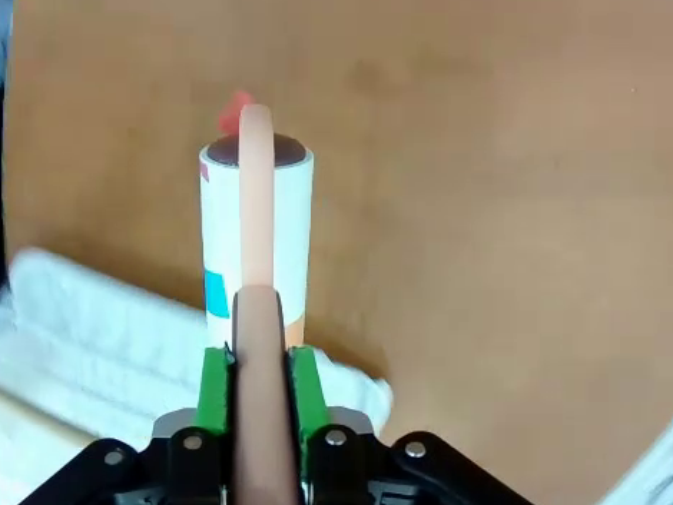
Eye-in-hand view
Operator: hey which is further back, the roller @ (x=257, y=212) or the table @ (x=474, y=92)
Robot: the table
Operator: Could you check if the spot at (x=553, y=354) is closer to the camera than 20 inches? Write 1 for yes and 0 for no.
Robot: 1
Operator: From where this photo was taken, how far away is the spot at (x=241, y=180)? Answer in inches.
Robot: 7 inches
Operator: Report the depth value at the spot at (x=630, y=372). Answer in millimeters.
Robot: 360 millimeters
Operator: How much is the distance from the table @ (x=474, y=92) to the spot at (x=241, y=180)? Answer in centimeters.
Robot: 17 centimeters
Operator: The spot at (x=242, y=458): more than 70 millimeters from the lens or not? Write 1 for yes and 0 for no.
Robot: 1
